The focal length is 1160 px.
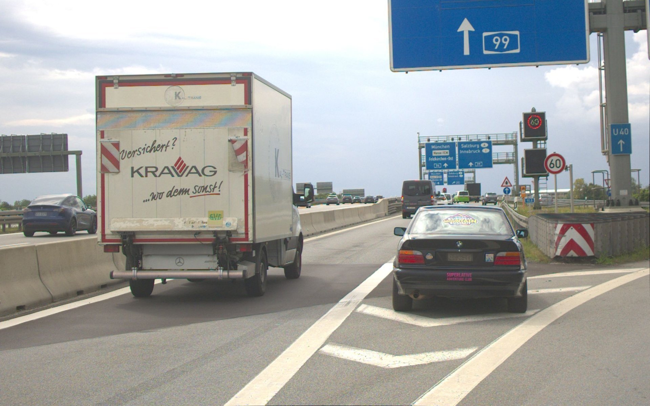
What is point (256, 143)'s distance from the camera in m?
15.2

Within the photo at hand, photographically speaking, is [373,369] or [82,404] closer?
[82,404]

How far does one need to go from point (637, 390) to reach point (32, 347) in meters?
5.91

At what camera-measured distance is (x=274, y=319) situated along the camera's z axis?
13.9 metres

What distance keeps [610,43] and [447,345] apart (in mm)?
25659

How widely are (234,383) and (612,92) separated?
91.9 ft

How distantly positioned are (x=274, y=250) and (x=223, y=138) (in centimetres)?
411

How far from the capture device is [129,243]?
49.3 ft

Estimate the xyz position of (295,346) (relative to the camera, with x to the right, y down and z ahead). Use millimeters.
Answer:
(-274, 1457, 11479)

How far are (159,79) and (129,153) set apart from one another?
1055 mm

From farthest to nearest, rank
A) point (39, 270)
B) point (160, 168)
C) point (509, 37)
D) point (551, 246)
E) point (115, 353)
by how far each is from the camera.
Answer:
1. point (509, 37)
2. point (551, 246)
3. point (39, 270)
4. point (160, 168)
5. point (115, 353)

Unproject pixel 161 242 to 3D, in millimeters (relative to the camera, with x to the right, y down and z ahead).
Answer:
(-2092, 562, 15016)

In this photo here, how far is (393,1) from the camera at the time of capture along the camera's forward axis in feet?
111

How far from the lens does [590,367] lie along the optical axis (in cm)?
1002

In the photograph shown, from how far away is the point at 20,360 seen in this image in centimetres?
1063

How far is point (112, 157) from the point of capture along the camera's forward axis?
1518cm

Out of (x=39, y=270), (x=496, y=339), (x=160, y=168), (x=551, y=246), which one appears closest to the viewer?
(x=496, y=339)

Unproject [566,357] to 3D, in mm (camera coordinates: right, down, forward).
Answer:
(2245, 1454, 10705)

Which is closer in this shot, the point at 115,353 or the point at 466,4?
the point at 115,353

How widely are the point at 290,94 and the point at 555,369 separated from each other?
880 centimetres

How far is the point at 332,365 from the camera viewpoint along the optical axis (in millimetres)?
10339

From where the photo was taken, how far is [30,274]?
619 inches

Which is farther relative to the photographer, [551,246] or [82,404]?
[551,246]
